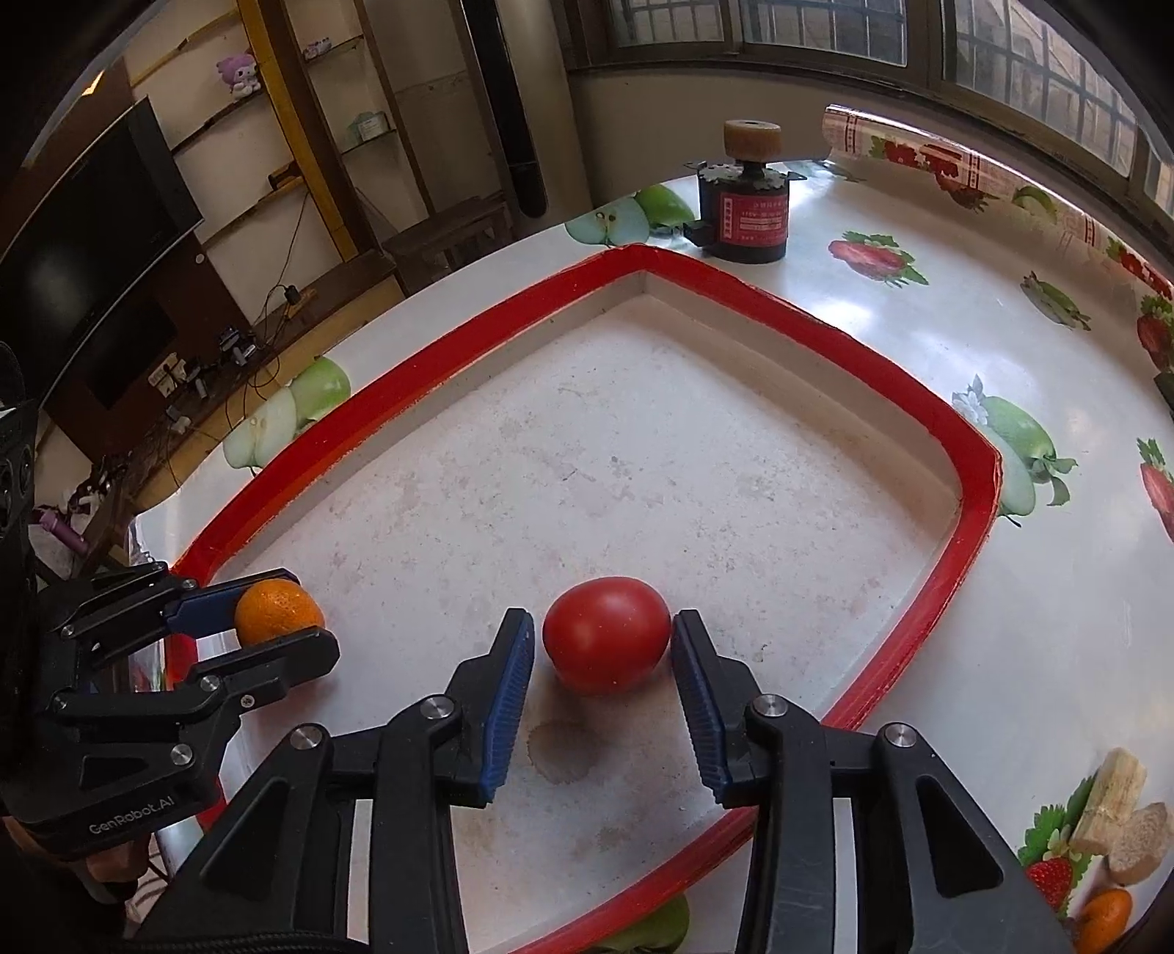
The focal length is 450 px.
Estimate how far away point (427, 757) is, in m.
0.064
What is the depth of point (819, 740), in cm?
6.4
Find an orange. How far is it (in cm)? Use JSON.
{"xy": [275, 607], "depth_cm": 12.9}
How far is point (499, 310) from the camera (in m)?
0.193
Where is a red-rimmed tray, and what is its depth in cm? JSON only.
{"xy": [682, 279], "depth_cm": 20.3}
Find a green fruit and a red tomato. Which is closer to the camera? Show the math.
Green fruit: at (320, 389), depth ≈ 21.6 cm
Red tomato: at (605, 634), depth ≈ 10.8 cm
Compare the depths: 10.8 < 21.6
Closer: red tomato
